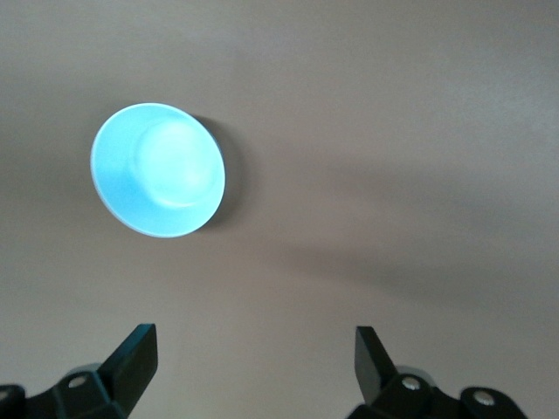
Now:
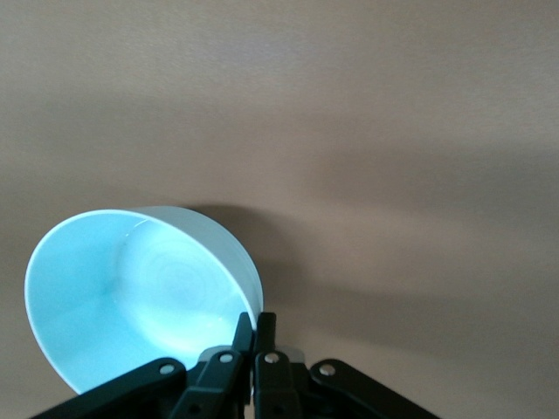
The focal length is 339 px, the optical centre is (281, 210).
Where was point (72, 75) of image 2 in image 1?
[58, 18]
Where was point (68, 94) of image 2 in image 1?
[54, 31]
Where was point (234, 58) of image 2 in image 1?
[166, 22]
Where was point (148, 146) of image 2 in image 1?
[108, 72]
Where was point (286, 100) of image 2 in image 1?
[196, 51]
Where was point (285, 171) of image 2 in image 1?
[194, 95]
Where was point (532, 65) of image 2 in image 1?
[325, 46]
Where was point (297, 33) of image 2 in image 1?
[203, 12]
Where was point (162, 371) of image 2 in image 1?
on the gripper
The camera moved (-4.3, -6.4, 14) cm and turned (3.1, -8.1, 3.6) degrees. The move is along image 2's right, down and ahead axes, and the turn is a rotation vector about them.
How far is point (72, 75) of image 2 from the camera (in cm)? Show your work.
Match in image 1: (58, 18)
Lens distortion: small
Corrected for the turn = (58, 18) rotated by (-3.1, 8.1, -3.6) degrees = (116, 66)
Shift in x = 116 - 72 = 44 px
Pixels from centre = 116 - 281 = -165 px
Depth = (focal length × move right - pixels from centre × move ahead) / shift = (339 × (-4.3) - (-165) × 14) / 44 = (-1457.7 - (-2310)) / 44 = 852.3 / 44 = 19.4 cm
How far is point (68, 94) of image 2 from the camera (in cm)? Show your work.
Match in image 1: (54, 31)
Lens distortion: small
Corrected for the turn = (54, 31) rotated by (-3.1, 8.1, -3.6) degrees = (113, 78)
Shift in x = 113 - 68 = 45 px
Pixels from centre = 113 - 281 = -168 px
Depth = (focal length × move right - pixels from centre × move ahead) / shift = (339 × (-4.3) - (-168) × 14) / 45 = (-1457.7 - (-2352)) / 45 = 894.3 / 45 = 19.9 cm
